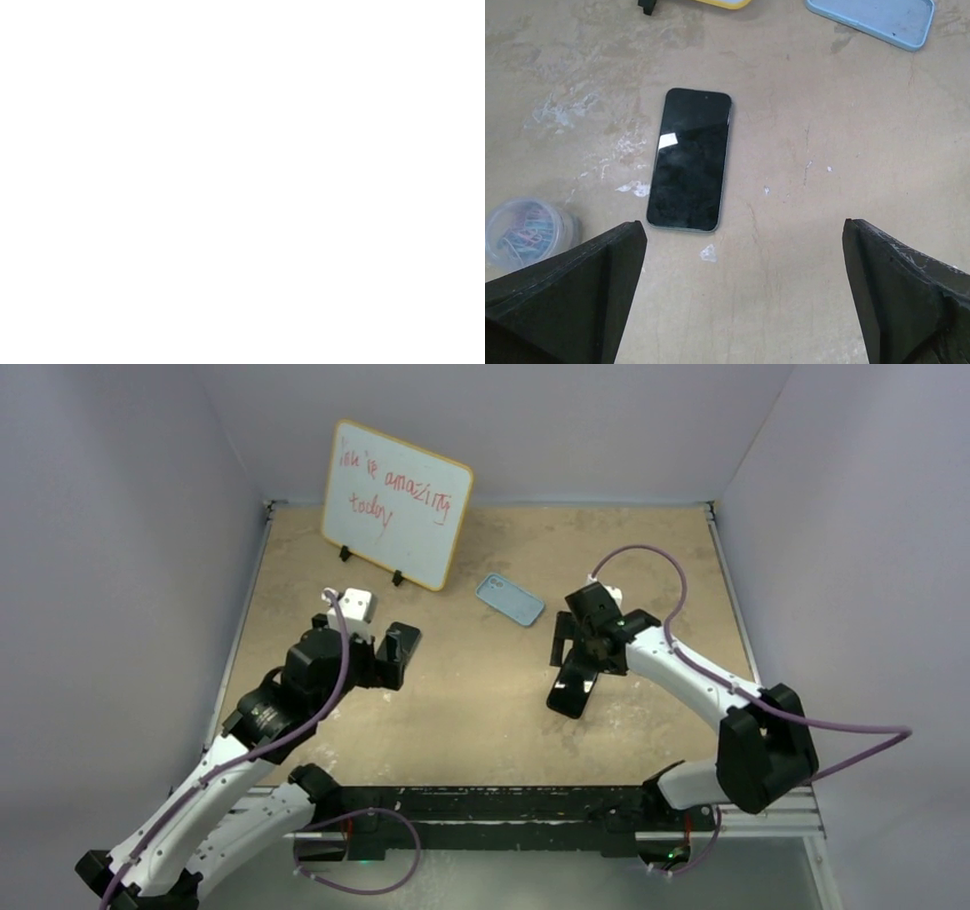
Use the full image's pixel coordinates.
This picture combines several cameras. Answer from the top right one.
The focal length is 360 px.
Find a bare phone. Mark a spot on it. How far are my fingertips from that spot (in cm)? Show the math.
Where the fingertips would meet: pixel (745, 227), depth ~ 14.8 cm
Bare phone: pixel (689, 160), depth ~ 35.9 cm
Forward = object depth - fingertip depth = 35.9 - 14.8 = 21.1 cm
Right of the fingertips ~ -6.6 cm
Down from the fingertips ~ -3.2 cm
Distance = sqrt(forward**2 + right**2 + down**2) = sqrt(21.1**2 + (-6.6)**2 + (-3.2)**2) = 22.3 cm
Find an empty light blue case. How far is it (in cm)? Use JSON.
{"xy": [870, 4], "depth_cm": 43.3}
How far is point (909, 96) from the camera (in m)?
0.412
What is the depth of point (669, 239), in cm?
34.6
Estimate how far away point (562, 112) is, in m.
0.366
